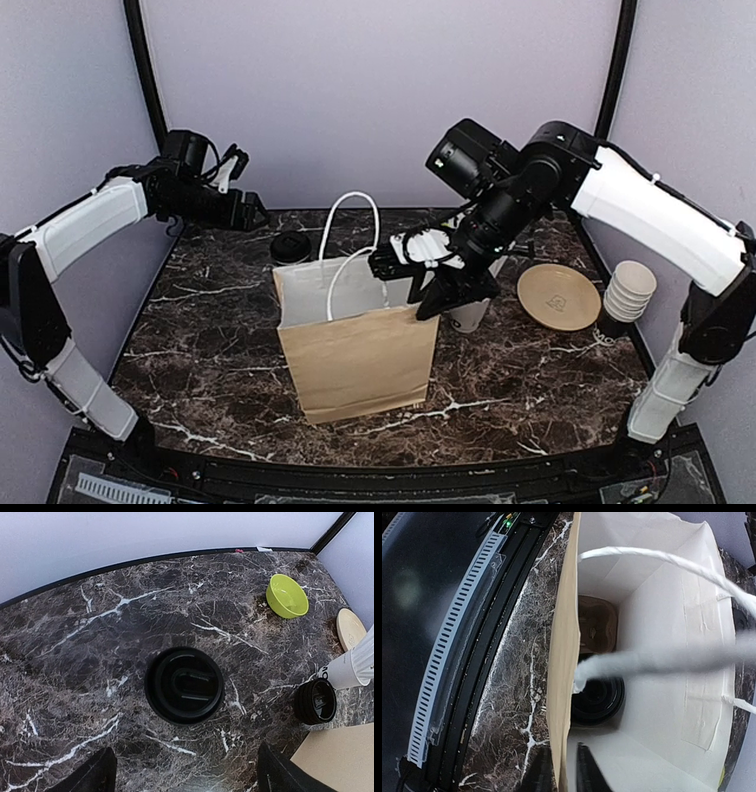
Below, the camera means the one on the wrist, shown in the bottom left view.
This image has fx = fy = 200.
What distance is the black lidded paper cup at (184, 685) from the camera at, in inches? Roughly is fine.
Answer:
8 inches
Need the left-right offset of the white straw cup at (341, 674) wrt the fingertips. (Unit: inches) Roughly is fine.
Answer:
13 inches to the right
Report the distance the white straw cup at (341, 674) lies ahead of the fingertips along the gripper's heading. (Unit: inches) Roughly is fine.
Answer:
8 inches
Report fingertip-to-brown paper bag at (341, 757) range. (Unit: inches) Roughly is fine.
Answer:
11 inches
